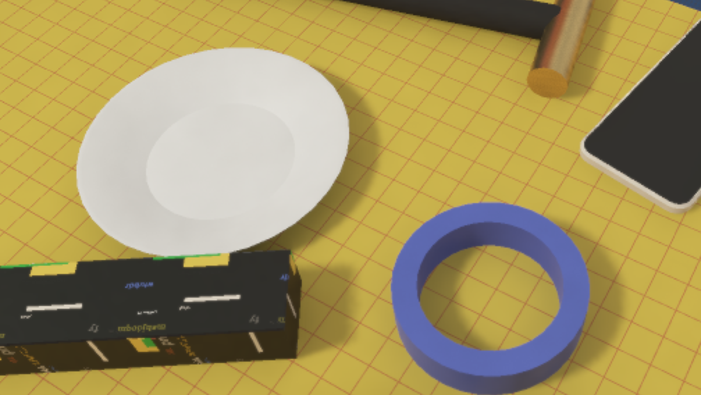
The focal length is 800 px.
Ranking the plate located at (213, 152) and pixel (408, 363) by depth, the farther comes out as the plate located at (213, 152).
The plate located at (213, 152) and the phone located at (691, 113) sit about 0.298 m from each other.
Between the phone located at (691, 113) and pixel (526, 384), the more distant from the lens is the phone located at (691, 113).
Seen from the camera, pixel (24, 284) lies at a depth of 0.433 m.
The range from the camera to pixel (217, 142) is 0.515 m.
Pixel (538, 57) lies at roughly 0.498 m from the camera.
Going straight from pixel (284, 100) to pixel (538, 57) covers 0.165 m.
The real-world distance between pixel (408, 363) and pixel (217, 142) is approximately 0.192 m.
